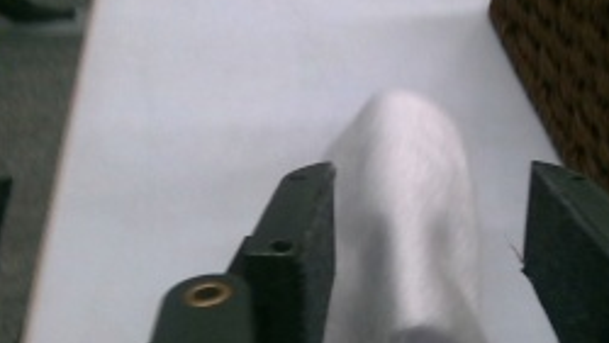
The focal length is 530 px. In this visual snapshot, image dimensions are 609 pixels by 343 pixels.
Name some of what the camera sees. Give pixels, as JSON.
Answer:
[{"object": "sock", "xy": [410, 285]}]

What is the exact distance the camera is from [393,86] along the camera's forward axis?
25.1 cm

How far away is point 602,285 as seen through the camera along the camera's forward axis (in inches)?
2.73

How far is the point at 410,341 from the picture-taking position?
0.322 feet

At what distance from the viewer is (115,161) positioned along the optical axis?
0.223m

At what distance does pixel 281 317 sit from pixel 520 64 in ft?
0.721

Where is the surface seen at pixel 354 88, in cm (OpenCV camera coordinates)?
(2.4, -3.9, 24.9)

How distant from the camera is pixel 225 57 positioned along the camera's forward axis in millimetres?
262

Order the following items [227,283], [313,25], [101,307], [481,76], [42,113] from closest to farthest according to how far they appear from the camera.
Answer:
1. [227,283]
2. [101,307]
3. [481,76]
4. [313,25]
5. [42,113]

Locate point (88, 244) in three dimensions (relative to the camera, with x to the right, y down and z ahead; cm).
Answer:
(-7.6, 2.6, 20.0)

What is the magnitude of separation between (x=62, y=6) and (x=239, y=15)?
1.191 meters

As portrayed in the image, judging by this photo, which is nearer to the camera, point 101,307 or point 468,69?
point 101,307

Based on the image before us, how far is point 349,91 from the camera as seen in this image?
24.8 centimetres

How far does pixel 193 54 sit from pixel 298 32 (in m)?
0.053

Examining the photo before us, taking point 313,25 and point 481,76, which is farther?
point 313,25

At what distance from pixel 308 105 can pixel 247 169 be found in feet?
0.144

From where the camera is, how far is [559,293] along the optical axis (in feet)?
0.277

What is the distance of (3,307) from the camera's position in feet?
2.845
